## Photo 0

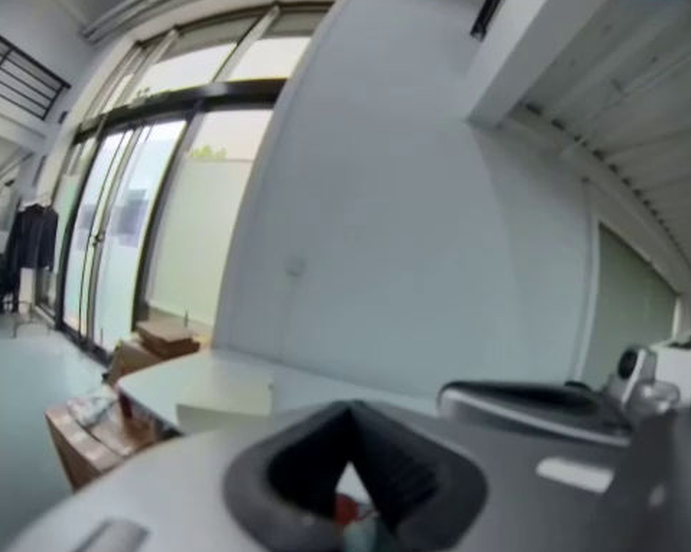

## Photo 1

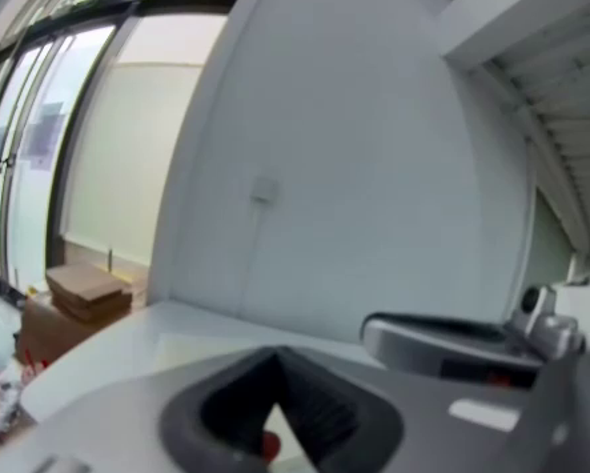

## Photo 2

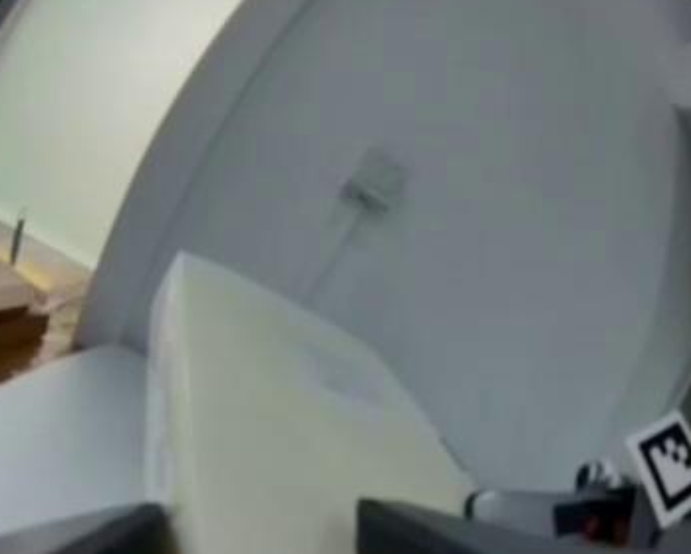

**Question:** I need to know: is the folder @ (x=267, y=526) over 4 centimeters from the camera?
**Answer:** Yes.

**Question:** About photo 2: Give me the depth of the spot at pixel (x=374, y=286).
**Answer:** 60.5 centimeters.

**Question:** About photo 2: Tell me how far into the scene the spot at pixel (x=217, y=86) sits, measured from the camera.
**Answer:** 46.8 centimeters.

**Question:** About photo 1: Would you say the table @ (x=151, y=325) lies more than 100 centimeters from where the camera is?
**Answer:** No.

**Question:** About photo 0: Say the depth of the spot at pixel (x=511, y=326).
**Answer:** 102.6 centimeters.

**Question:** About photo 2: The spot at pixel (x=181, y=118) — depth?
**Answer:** 45.4 centimeters.

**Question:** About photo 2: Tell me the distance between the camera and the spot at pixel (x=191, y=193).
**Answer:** 48.9 centimeters.

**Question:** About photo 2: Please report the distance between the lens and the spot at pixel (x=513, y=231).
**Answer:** 68.0 centimeters.

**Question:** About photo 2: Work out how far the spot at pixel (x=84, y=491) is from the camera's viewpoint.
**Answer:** 16.5 centimeters.

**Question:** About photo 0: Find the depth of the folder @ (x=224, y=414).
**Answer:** 42.0 centimeters.

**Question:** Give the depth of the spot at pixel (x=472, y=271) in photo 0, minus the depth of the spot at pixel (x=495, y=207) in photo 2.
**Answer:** 39.6 centimeters.

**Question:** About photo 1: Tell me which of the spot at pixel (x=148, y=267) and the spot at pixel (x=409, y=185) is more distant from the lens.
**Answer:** The spot at pixel (x=148, y=267).

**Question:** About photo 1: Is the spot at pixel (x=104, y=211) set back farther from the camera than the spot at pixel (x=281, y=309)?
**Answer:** Yes.

